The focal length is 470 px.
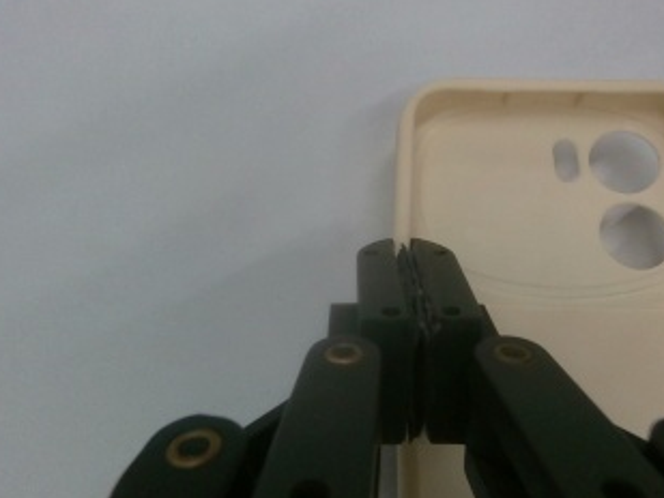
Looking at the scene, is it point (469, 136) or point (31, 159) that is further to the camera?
point (31, 159)

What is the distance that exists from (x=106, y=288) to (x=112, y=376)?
0.022m

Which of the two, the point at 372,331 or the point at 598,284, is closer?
the point at 372,331

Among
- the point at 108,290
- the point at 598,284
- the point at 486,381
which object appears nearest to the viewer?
the point at 486,381

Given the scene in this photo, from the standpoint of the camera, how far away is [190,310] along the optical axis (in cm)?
11.9

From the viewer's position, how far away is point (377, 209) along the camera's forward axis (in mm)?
129

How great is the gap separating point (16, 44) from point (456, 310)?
0.155m

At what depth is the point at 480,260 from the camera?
3.90 inches

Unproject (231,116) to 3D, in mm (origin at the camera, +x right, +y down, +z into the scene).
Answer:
(-30, -39, 139)

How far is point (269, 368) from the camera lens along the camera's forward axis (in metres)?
0.115

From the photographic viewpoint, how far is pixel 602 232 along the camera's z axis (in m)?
0.110

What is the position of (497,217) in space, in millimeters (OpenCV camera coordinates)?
(37, -7, 103)

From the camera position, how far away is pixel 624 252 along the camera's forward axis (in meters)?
0.107

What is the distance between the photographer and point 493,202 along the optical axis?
0.104 meters

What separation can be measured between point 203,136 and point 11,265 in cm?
6.0

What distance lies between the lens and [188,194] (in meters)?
0.130

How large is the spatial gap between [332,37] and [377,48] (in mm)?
15
